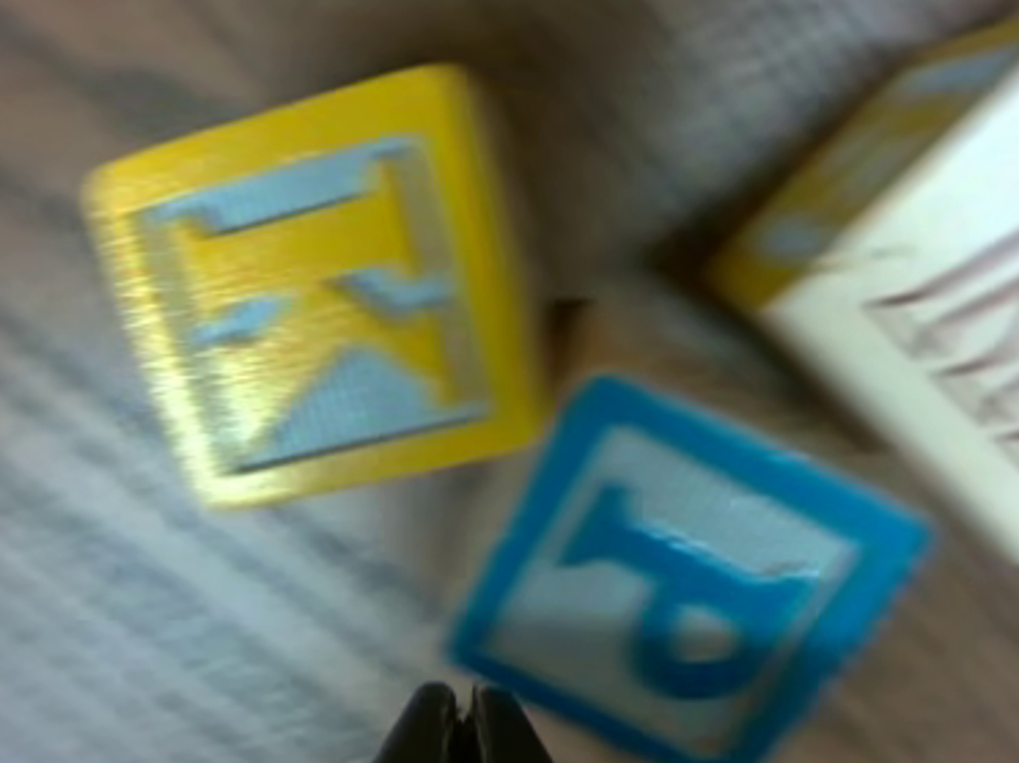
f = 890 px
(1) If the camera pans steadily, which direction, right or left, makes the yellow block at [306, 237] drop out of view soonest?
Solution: right
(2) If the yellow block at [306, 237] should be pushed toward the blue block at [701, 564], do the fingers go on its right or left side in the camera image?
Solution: left
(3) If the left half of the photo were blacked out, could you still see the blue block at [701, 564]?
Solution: yes
